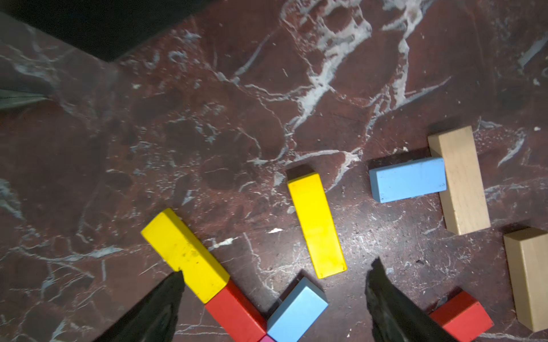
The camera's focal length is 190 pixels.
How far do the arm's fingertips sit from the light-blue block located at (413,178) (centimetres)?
Roughly 15.4 cm.
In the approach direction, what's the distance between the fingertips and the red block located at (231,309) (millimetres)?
Around 47 mm to go.
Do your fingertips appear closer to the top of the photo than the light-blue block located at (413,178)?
No.
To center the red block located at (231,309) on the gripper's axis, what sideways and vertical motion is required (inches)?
Go 1.6 in to the left and 4.3 in down.
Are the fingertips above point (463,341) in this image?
Yes.
